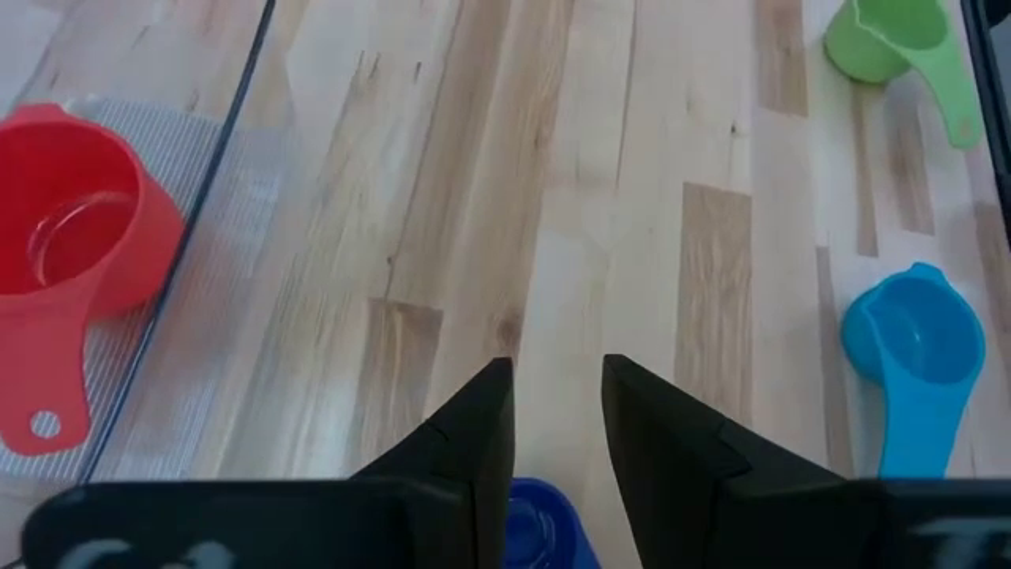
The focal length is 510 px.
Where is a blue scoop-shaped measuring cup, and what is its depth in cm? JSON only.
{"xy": [913, 345], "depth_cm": 30.5}
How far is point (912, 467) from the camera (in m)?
0.258
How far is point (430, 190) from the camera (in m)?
0.305
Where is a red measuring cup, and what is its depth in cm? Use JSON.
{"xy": [89, 214], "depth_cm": 26.7}
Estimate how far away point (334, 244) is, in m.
0.286
